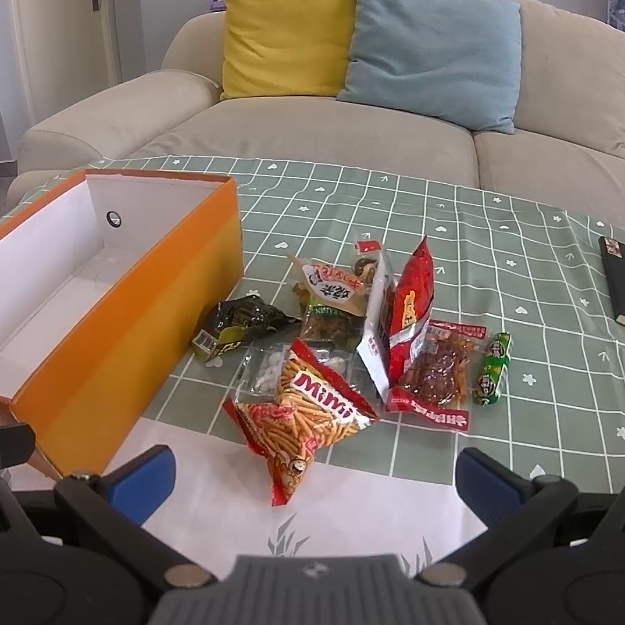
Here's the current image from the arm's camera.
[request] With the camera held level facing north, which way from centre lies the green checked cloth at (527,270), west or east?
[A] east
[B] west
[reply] [A] east
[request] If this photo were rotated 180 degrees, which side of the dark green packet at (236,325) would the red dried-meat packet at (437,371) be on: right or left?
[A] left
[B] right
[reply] [A] left
